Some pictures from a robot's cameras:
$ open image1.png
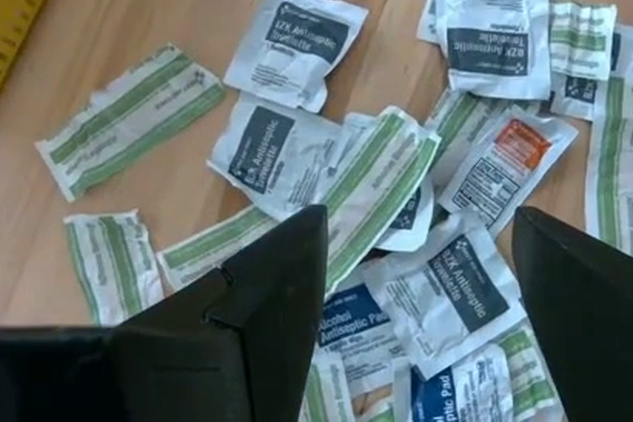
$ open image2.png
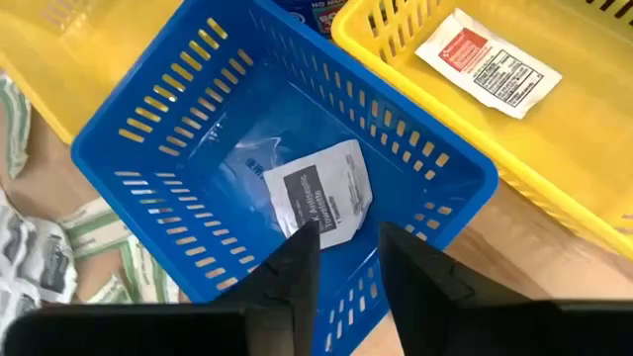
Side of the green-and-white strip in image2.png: left.
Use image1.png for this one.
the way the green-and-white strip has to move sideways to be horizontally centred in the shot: right.
